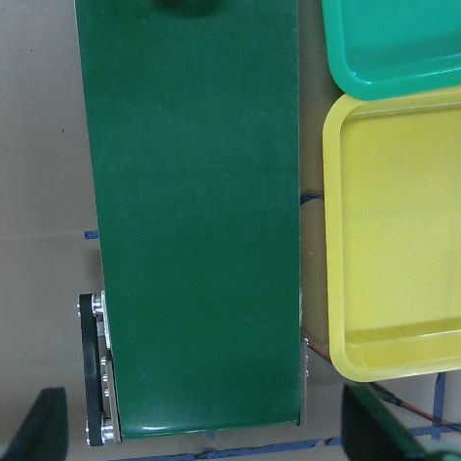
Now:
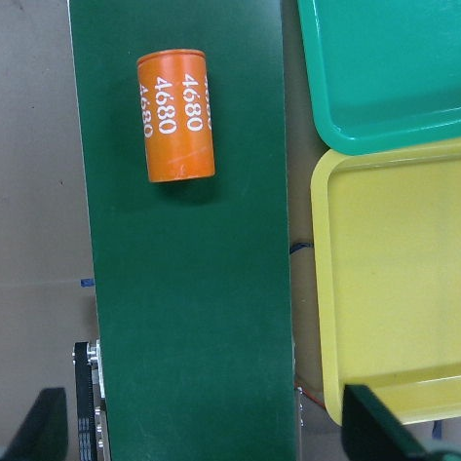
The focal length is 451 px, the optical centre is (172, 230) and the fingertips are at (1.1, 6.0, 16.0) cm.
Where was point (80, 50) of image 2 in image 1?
out of view
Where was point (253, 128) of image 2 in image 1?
[266, 71]
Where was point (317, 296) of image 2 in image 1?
[325, 249]
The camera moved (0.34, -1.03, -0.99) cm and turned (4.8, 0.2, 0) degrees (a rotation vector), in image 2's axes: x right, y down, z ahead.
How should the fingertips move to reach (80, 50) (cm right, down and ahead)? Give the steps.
Match in image 1: out of view, so can't triangulate
Depth: about 31.0 cm
Right of the camera = (x - centre x) * depth / focal length = (80 - 172) * 31.0 / 451 = -6.3 cm
Down from the camera = (y - centre y) * depth / focal length = (50 - 230) * 31.0 / 451 = -12.4 cm
From the fingertips = (right, down, depth) - fingertips = (-6.3, -12.4, 31.0) - (1.1, 6.0, 16.0) = (-7.4, -18.4, 15.0) cm
Between the fingers? no
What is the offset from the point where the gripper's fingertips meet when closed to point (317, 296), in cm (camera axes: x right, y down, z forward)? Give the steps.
Match in image 1: (325, 249)
Lens distortion: small
With the camera's turn undone = (325, 249) rotated by (-4.8, -0.2, 0) degrees = (324, 287)
Parallax in y = 287 - 296 = -9 px, too small to triangulate
Depth: about 39.3 cm
Right of the camera = (x - centre x) * depth / focal length = (317 - 172) * 39.3 / 451 = 12.6 cm
Down from the camera = (y - centre y) * depth / focal length = (296 - 230) * 39.3 / 451 = 5.8 cm
From the fingertips = (right, down, depth) - fingertips = (12.6, 5.8, 39.3) - (1.1, 6.0, 16.0) = (11.5, -0.2, 23.3) cm
Between the fingers? no
